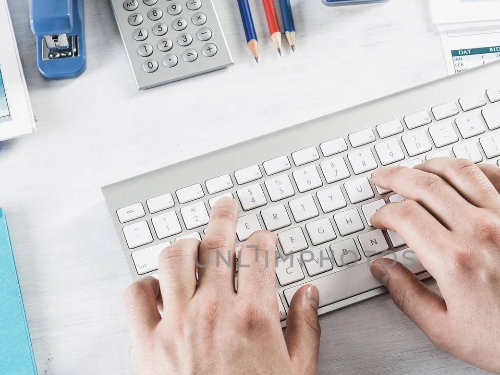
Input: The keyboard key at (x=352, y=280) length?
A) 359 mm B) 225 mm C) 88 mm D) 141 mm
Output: C
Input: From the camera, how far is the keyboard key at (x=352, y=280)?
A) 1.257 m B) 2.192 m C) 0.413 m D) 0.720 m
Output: C
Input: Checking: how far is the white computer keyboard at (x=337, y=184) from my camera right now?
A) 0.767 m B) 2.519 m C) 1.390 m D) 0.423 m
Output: D
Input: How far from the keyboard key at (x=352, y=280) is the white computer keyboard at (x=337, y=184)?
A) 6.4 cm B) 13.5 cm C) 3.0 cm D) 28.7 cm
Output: A
